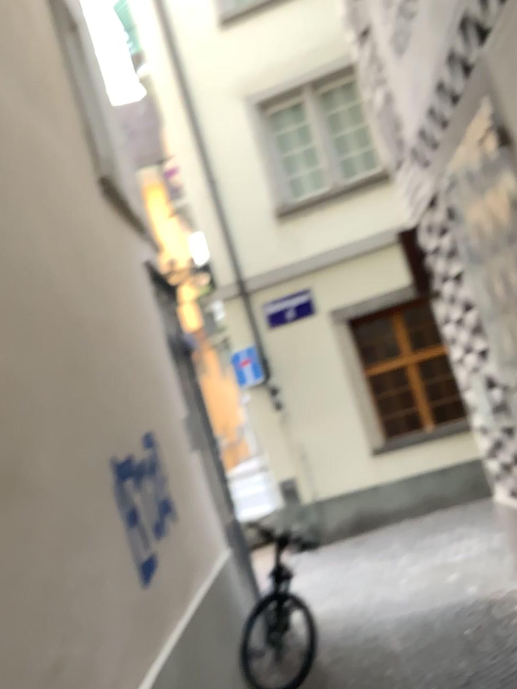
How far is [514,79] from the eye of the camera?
357 cm

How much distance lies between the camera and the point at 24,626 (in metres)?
2.24

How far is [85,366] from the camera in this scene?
4019 millimetres

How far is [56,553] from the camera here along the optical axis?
2723 mm

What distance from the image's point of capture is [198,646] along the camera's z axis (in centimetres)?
461

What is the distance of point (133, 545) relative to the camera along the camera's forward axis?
4028mm

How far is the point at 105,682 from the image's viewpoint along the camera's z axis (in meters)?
2.83

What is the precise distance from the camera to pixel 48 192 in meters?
4.49

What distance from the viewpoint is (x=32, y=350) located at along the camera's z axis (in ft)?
10.4
